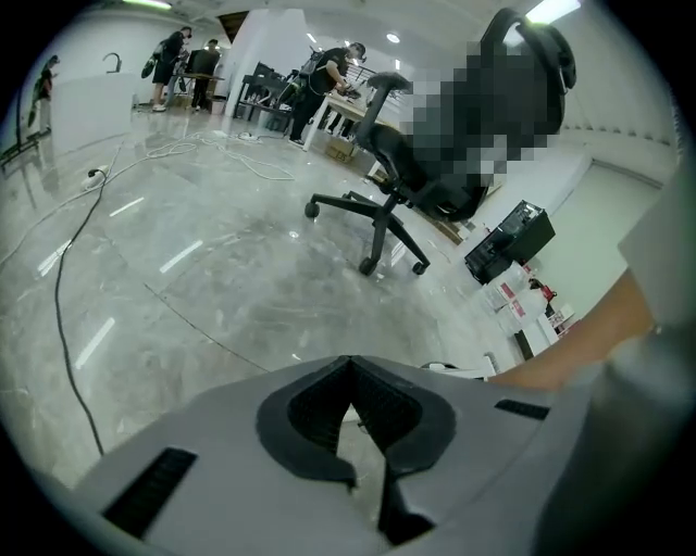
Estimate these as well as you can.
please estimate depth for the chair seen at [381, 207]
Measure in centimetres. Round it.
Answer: 76 centimeters
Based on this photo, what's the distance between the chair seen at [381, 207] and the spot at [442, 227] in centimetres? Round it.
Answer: 227 centimeters
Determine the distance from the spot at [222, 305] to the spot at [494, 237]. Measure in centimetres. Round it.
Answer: 252 centimeters
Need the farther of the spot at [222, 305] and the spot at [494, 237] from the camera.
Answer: the spot at [494, 237]
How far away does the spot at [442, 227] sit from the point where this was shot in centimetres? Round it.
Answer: 248 centimeters
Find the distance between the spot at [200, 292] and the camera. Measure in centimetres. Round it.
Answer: 29 centimeters
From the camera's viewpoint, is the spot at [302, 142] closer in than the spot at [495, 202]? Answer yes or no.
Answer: yes
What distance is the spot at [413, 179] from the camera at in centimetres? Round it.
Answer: 45 centimeters
